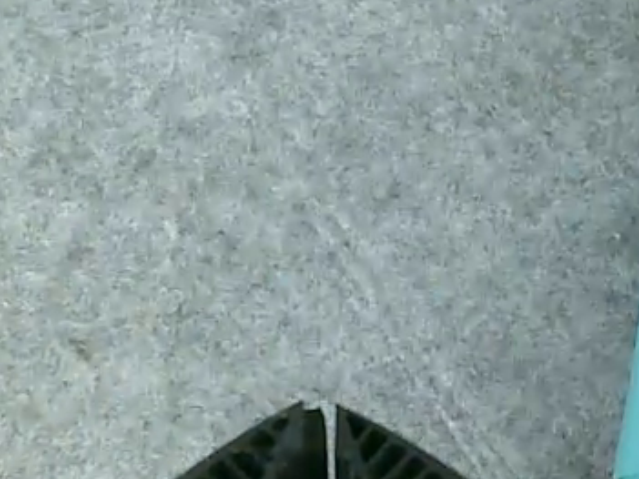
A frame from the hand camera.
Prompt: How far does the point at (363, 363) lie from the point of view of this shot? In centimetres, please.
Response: 30

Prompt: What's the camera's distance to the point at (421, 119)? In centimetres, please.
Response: 30

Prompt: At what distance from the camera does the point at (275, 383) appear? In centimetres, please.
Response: 30

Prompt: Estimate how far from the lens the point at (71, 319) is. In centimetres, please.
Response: 32

